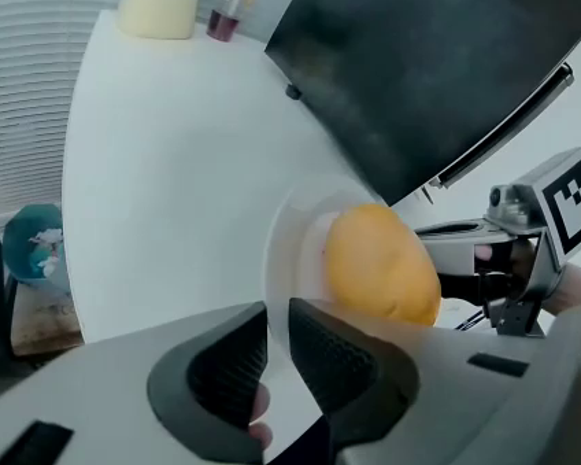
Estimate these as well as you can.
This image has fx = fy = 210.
Q1. Of the two, the surface at x=258, y=146 and the surface at x=462, y=168, which is closest to the camera?
A1. the surface at x=258, y=146

Q2. Need to know how much deeper the surface at x=304, y=6 is than the surface at x=452, y=72. A rough figure will do.
A2. 64 mm

Q3. depth of the surface at x=148, y=93
A rough figure will do.
A3. 144 mm

Q4. Quick check: how far is the surface at x=304, y=6 from the surface at x=148, y=93? A rough figure will do.
A4. 264 mm

Q5. Tell me which of the surface at x=152, y=321 and the surface at x=258, y=37 sits nearer to the lens.
A5. the surface at x=152, y=321

Q6. Could you work out the distance between the surface at x=462, y=168 and the surface at x=152, y=321? A rough figure will do.
A6. 661 mm

